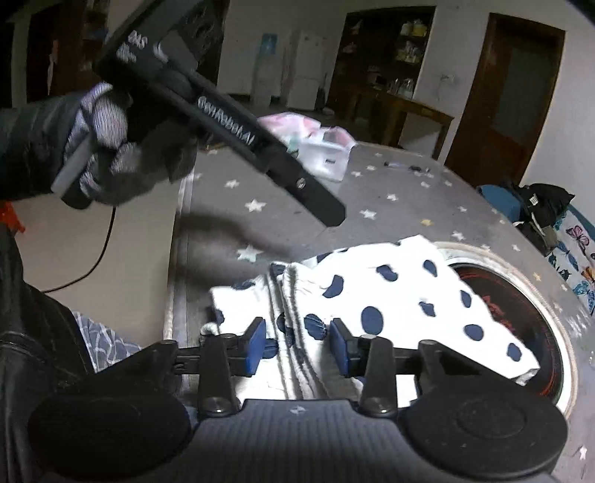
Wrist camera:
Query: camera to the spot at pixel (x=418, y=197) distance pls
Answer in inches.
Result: 18.8
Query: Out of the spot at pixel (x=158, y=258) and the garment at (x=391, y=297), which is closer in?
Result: garment at (x=391, y=297)
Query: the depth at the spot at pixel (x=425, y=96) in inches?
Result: 95.3
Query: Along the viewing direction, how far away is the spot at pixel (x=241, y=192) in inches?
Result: 14.6
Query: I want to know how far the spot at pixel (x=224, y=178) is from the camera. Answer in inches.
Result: 15.5
